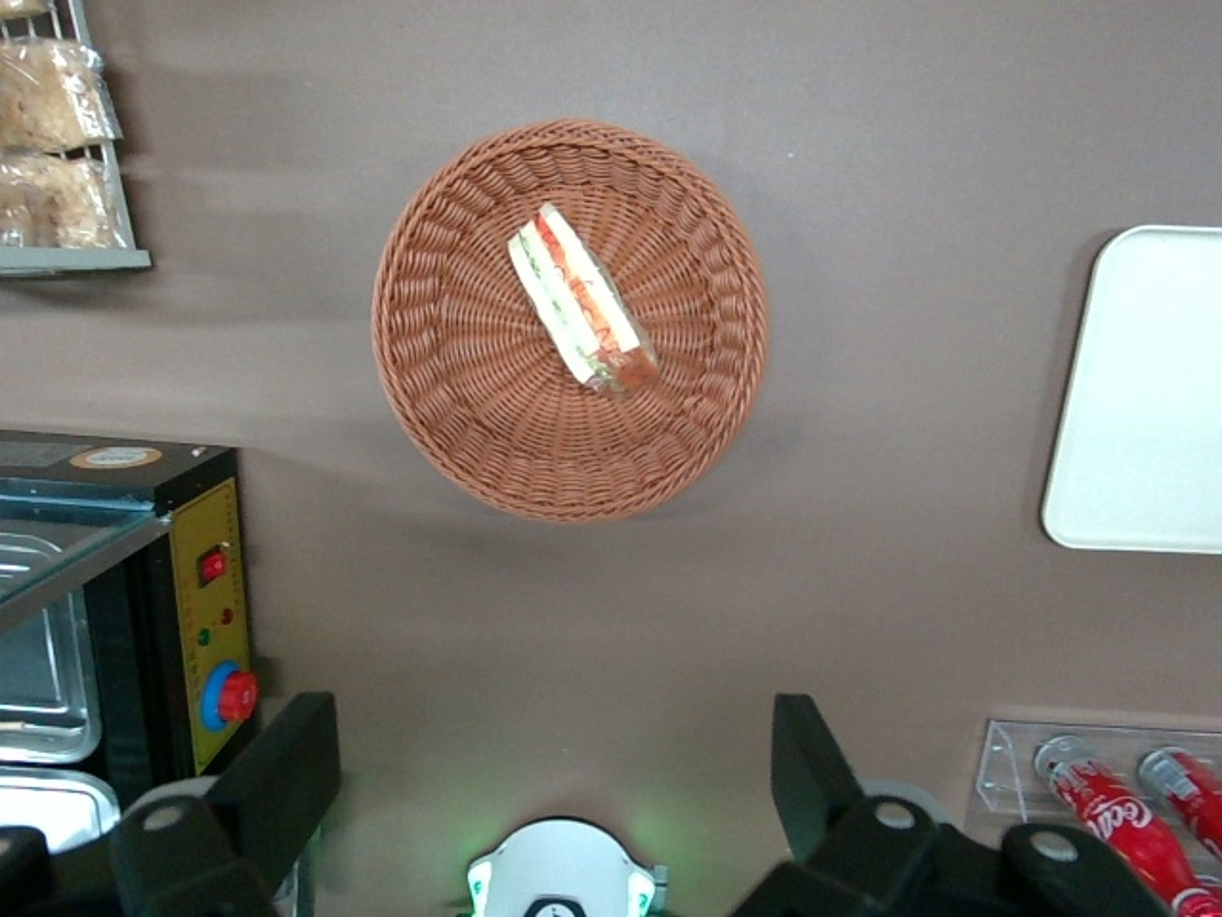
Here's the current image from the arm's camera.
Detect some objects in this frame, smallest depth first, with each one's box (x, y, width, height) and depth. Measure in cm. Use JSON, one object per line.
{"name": "wrapped sandwich", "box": [508, 203, 151, 189], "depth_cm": 48.1}
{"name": "bagged bread", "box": [0, 36, 118, 117], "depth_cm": 51.8}
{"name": "black yellow oven", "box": [0, 432, 258, 376], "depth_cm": 53.4}
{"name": "bagged bread", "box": [0, 153, 126, 95], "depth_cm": 53.7}
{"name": "metal tray", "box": [0, 531, 101, 233], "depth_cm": 58.7}
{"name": "metal tray", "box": [0, 768, 120, 86], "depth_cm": 59.5}
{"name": "round wicker basket", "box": [372, 120, 396, 402], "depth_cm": 60.0}
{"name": "metal tray", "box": [1043, 225, 179, 329], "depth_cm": 61.6}
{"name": "red soda bottle", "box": [1035, 736, 187, 181], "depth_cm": 62.1}
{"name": "clear plastic bin", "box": [964, 720, 258, 165], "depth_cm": 71.2}

